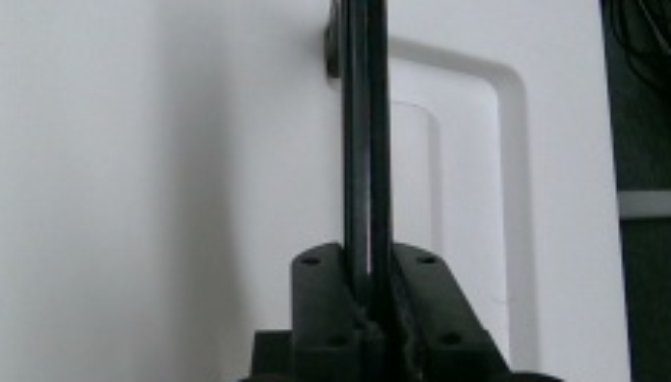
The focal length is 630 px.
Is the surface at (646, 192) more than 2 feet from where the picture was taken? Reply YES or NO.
YES
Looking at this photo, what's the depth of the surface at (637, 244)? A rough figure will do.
5 feet
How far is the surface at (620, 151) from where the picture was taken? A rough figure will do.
5 feet
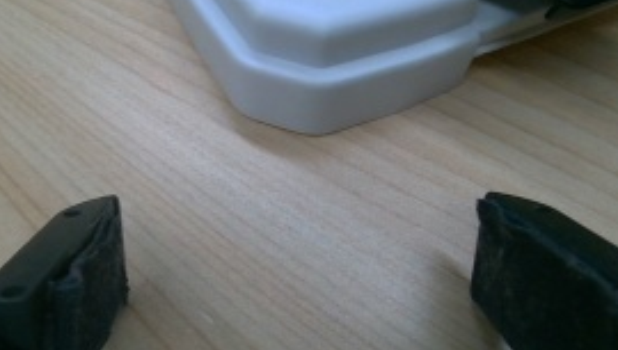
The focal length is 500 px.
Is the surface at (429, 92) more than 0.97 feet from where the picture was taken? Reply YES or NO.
NO
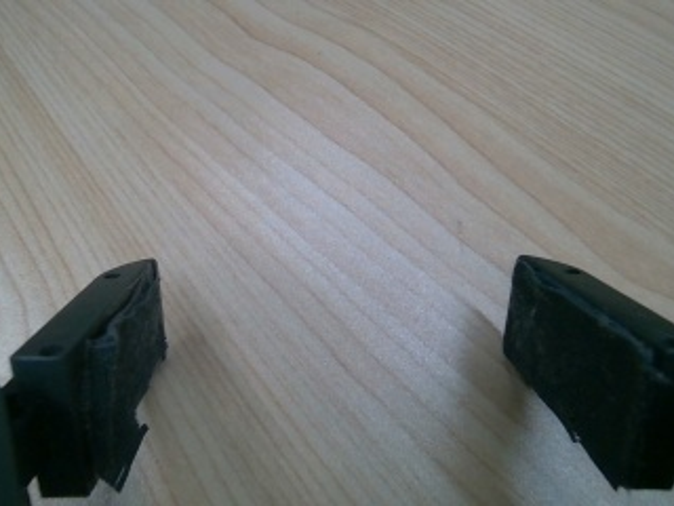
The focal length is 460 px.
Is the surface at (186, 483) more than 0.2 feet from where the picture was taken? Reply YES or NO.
YES
